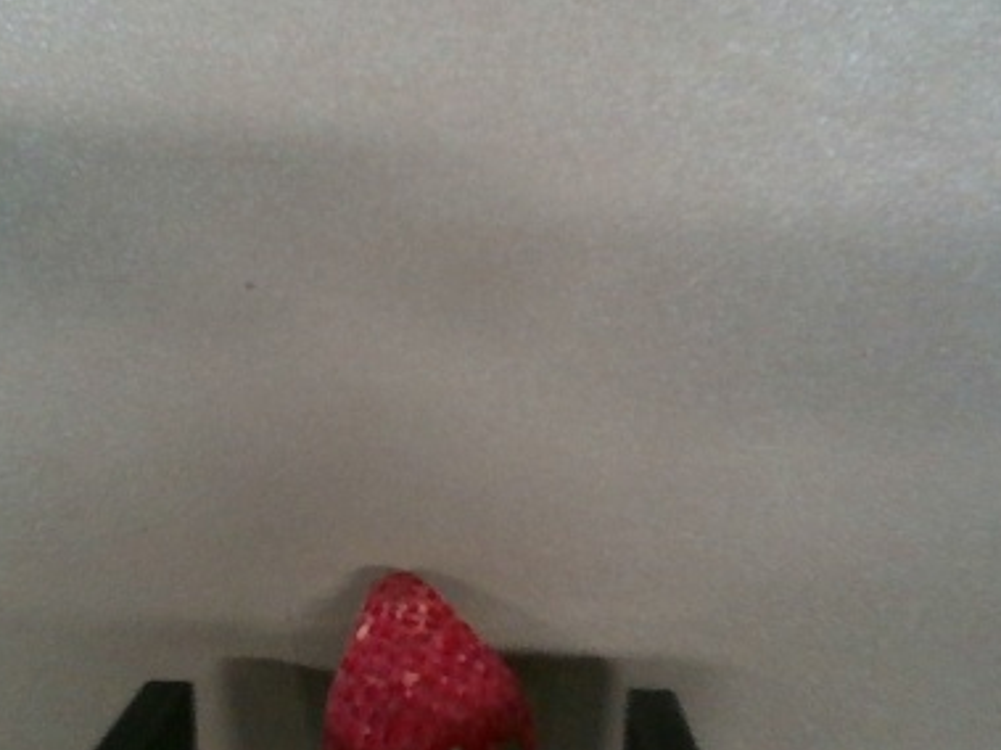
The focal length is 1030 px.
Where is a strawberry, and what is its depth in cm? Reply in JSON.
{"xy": [426, 711], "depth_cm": 13.6}
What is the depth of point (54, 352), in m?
0.145
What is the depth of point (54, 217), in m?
0.140
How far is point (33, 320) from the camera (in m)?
0.144
